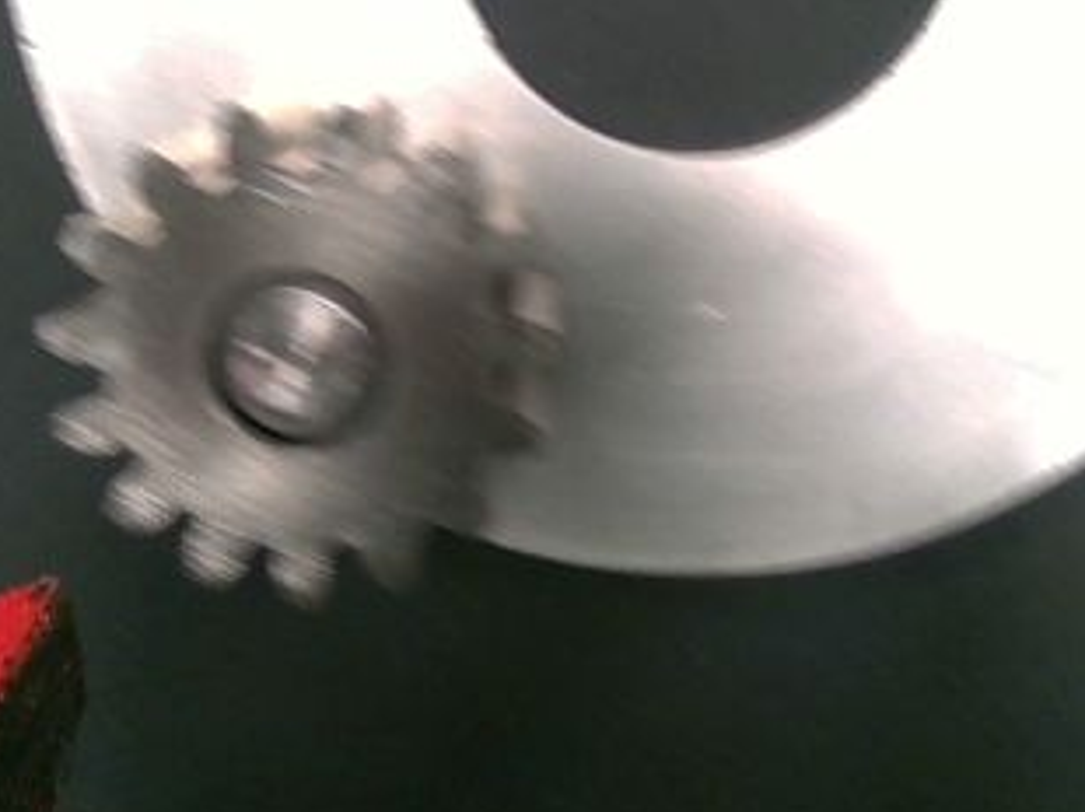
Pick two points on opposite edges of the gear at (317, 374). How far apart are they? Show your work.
True size ≈ 3.9 cm
Endpoints: (155, 151), (429, 528)
Apparent size = √((429 - 155)² + (528 - 151)²) = 466 px
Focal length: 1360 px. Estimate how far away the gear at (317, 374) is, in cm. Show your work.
Distance = focal length · true size / apparent size = 1360 · 3.9 / 466 = 11.4 cm
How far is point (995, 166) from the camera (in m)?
0.135
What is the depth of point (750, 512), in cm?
14.2
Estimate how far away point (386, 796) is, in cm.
15.3
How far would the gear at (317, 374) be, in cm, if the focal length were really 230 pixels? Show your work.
Distance = focal length · true size / apparent size = 230 · 3.9 / 466 = 1.9 cm
